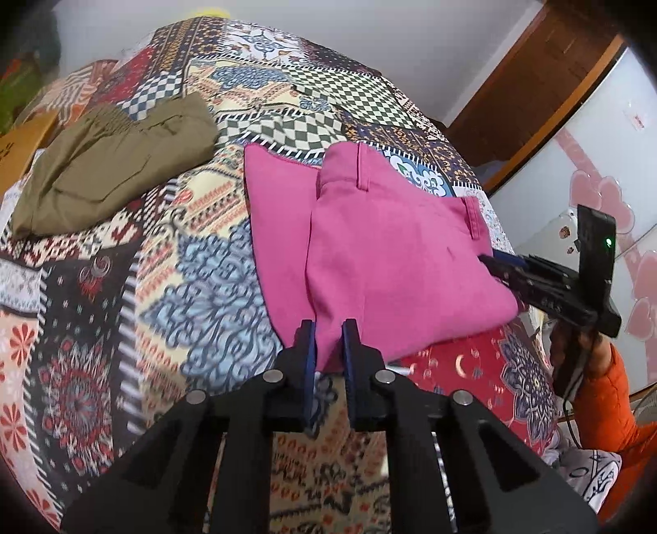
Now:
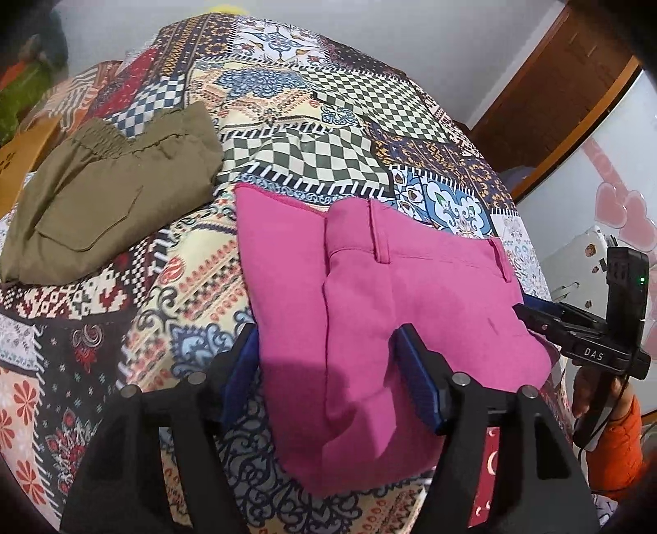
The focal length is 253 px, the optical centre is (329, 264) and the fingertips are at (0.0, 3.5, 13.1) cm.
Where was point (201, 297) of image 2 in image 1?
[204, 217]
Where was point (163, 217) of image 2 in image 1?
[172, 170]
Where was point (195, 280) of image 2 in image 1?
[200, 204]
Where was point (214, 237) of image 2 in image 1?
[216, 177]
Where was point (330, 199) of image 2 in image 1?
[306, 162]
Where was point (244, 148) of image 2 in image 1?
[235, 127]
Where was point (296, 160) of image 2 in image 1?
[279, 133]
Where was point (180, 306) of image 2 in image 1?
[187, 220]
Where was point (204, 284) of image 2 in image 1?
[207, 208]
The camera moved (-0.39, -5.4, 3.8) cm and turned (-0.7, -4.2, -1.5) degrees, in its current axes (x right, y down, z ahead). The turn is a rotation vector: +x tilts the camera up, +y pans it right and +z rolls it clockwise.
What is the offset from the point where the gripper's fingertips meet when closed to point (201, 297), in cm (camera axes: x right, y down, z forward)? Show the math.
Match in image 1: (204, 217)
Lens distortion: too large to triangulate
Depth ≈ 12.2 cm
Right of the camera ≈ -6.9 cm
Down from the camera ≈ 1.7 cm
From the fingertips = (right, down, depth) − fingertips = (-6.9, 1.7, 12.2) − (0.0, 3.5, 13.1) = (-6.9, -1.8, -0.9) cm
Between the fingers? no
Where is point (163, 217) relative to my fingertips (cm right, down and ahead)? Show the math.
Match in image 1: (172, 170)
Lens distortion: too large to triangulate
Depth ≈ 14.5 cm
Right of the camera ≈ -11.4 cm
Down from the camera ≈ -3.2 cm
From the fingertips = (right, down, depth) − fingertips = (-11.4, -3.2, 14.5) − (0.0, 3.5, 13.1) = (-11.4, -6.7, 1.4) cm
Between the fingers? no
